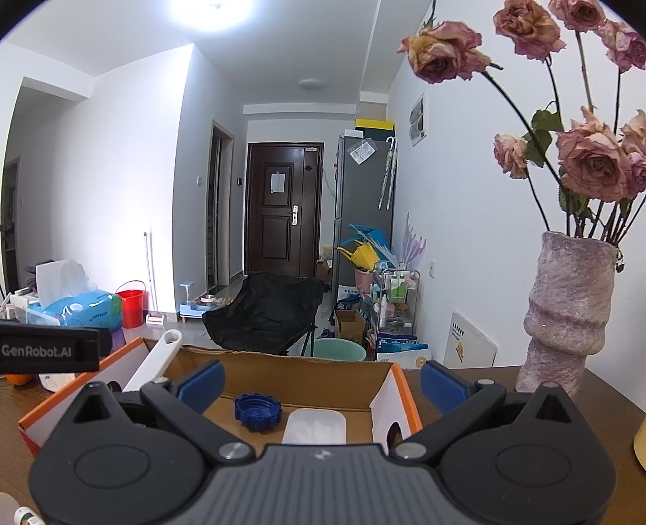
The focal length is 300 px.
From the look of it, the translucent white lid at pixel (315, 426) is 197 millimetres from the camera.
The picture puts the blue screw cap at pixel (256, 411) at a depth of 305 millimetres.
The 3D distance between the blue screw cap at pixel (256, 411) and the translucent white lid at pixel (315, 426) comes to 131 millimetres.
